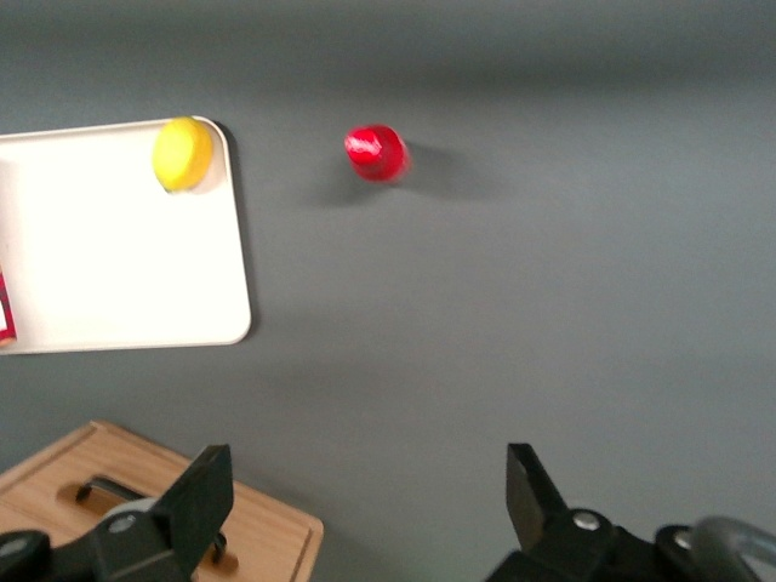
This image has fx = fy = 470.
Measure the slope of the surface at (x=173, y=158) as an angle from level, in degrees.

Roughly 5 degrees.

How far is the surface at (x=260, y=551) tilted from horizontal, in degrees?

Roughly 90 degrees.

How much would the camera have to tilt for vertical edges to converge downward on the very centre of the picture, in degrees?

Roughly 12 degrees.

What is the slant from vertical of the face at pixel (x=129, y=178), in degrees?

Roughly 90 degrees.

